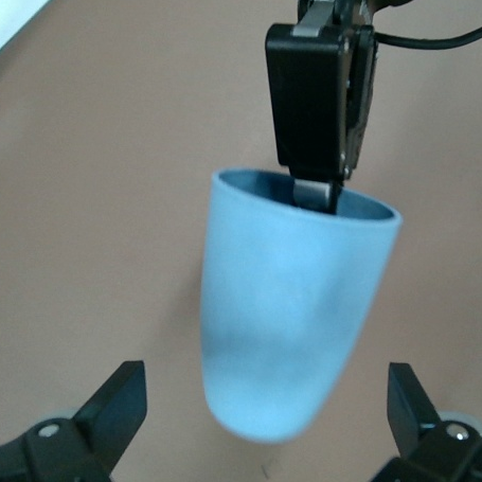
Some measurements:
**What is the two-direction offset between the gripper axis and the smooth light-blue tapered plastic cup? Reply in plain English.**
1.0 cm right and 2.5 cm up in the end effector's frame.

**Along the approach vector, what's the offset from the TCP to the smooth light-blue tapered plastic cup? Reply in plain English.**
About 10.5 cm along the axis.

